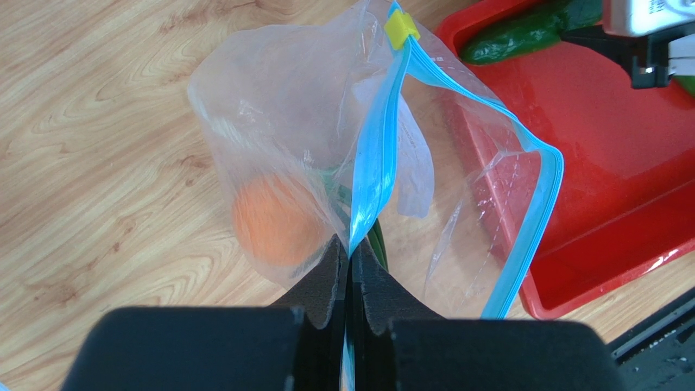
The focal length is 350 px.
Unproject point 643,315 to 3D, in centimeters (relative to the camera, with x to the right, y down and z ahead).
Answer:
(37.8, 15.2, 45.3)

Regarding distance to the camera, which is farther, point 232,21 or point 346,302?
point 232,21

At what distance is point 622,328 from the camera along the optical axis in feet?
1.485

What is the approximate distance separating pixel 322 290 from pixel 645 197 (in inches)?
19.07

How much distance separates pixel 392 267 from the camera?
39.0cm

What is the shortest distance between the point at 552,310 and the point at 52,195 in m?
0.493

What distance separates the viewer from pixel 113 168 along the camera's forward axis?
32.9 cm

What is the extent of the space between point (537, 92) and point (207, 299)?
409 millimetres

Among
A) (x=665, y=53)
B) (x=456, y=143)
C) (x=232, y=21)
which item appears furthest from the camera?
(x=456, y=143)

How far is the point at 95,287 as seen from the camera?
349 millimetres

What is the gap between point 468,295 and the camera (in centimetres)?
41.0

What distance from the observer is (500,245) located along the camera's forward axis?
1.303 ft

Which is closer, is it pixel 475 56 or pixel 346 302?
pixel 346 302

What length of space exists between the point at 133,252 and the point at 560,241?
0.464m

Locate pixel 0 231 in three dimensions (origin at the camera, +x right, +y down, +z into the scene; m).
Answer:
(-0.328, 0.031, 0.326)

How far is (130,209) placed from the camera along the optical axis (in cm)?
33.9

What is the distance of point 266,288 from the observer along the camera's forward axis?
0.374 metres
